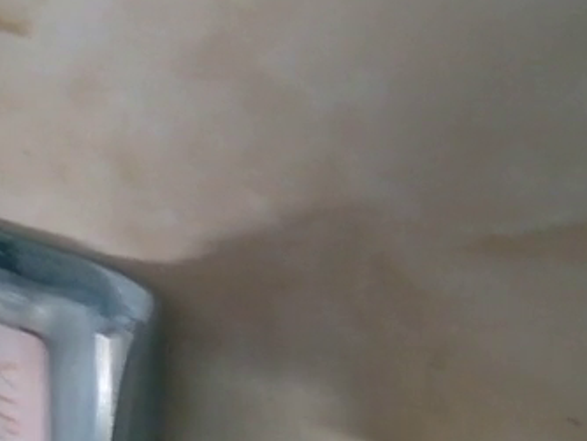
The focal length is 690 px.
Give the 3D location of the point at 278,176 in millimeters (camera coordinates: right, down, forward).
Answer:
(-2, -6, 103)

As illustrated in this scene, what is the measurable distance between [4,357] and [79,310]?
0.061 feet

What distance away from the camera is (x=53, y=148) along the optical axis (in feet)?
0.39

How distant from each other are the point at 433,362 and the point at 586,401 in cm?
2.0

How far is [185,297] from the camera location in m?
0.11

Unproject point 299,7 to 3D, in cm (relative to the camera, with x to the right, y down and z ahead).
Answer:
(0.1, -2.8, 9.6)

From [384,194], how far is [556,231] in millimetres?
22

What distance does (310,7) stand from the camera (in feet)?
0.32

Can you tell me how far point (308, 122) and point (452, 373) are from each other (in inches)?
1.61

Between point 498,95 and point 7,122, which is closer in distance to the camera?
point 498,95

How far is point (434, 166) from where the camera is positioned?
9.5 cm

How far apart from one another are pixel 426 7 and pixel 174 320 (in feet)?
0.20

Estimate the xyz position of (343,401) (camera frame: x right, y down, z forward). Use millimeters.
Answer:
(8, 28, 107)

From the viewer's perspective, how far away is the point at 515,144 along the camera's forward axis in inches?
3.57

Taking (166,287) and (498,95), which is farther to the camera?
(166,287)

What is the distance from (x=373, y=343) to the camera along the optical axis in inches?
4.07

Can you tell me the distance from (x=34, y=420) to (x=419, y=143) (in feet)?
0.27

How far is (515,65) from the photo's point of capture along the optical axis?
89 mm

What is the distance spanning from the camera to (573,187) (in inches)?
3.51

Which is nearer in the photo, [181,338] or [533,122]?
[533,122]

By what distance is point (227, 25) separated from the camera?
0.330 ft
